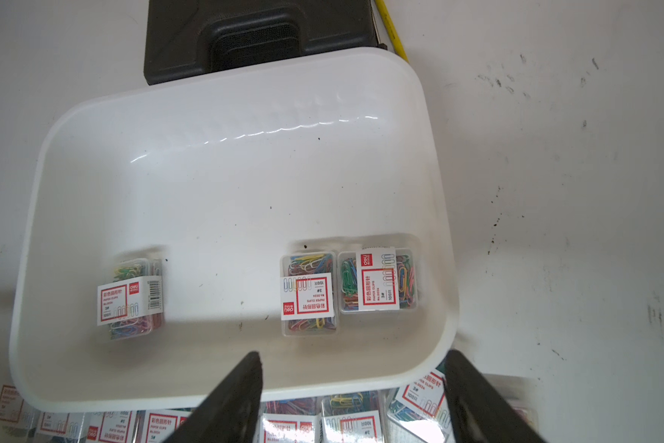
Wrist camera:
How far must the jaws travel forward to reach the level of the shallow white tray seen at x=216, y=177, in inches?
8.4 in.
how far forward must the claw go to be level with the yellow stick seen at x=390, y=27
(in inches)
11.7 in.
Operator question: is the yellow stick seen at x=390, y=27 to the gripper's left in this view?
No.
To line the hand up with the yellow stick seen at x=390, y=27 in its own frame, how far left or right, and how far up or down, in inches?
1.8 in right and 5.7 in up.
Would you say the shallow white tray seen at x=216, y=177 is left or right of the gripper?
Left.
